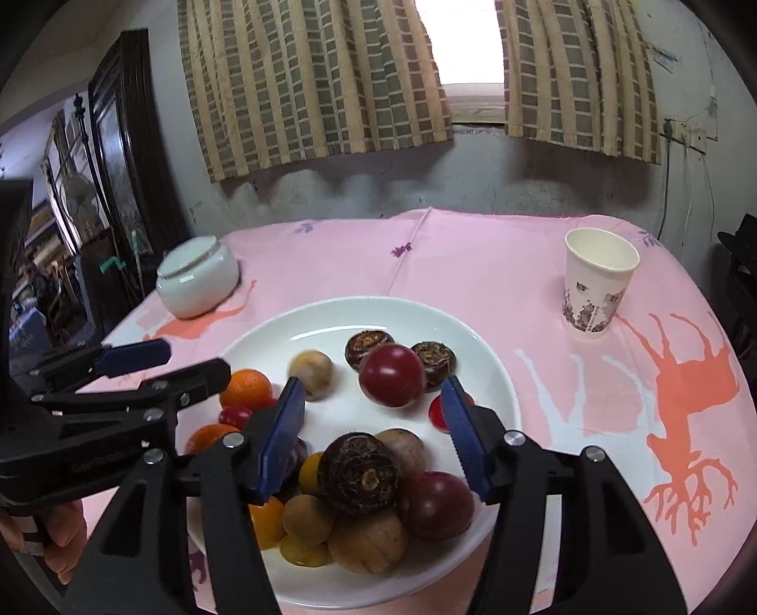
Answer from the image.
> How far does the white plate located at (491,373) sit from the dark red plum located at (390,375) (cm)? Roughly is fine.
8 cm
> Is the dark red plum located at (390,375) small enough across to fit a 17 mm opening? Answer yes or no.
no
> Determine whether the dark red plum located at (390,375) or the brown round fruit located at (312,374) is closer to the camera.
the dark red plum
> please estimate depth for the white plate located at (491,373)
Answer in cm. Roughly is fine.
19 cm
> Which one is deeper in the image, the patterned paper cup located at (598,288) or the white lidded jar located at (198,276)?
the white lidded jar
